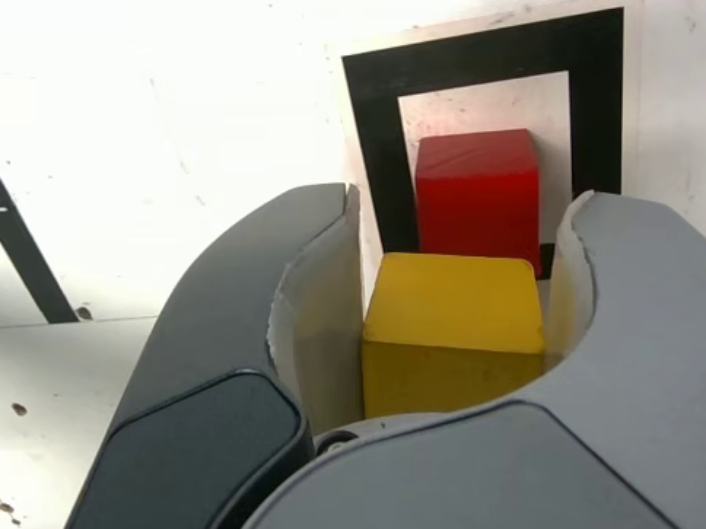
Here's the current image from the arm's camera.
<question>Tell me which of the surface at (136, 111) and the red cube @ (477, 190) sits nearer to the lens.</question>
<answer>It's the red cube @ (477, 190).</answer>
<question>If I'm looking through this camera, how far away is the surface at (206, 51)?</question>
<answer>About 21.4 cm.</answer>
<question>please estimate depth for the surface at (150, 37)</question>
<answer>It's about 21.5 cm away.</answer>
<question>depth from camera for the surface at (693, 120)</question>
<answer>It's roughly 19.9 cm from the lens.</answer>
